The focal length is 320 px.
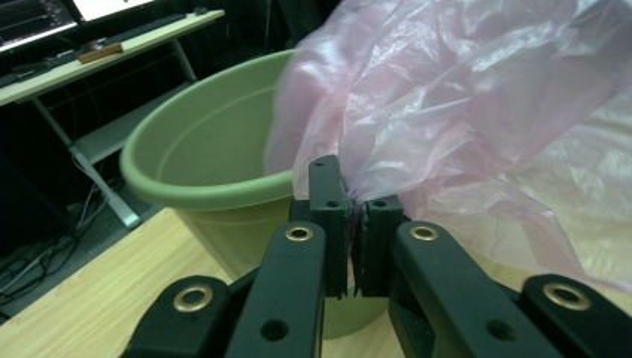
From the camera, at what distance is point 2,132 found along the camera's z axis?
1.357 metres

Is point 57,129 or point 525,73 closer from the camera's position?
point 525,73

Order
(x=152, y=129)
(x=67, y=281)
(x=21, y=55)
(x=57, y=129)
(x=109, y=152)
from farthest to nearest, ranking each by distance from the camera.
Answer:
(x=109, y=152), (x=57, y=129), (x=21, y=55), (x=67, y=281), (x=152, y=129)

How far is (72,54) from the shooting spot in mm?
1427

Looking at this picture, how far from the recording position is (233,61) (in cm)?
201.8

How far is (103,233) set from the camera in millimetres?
1600

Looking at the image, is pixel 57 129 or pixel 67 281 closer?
pixel 67 281

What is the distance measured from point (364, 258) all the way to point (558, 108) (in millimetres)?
77

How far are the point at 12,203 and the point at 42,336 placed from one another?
53.29 inches

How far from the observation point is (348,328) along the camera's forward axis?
281 millimetres

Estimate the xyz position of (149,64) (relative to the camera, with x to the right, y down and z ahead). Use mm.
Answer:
(-990, -681, 1914)

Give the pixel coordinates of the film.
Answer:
[479,121]

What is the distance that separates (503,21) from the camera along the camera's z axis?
0.113 metres

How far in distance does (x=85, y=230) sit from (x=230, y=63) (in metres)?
1.236

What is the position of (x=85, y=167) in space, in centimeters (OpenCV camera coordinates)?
(-118.1, -5.9, 164.4)

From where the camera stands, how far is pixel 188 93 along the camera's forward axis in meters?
0.297

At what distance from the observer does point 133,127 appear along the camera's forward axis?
180.7 centimetres

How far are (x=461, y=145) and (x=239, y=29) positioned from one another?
7.627ft
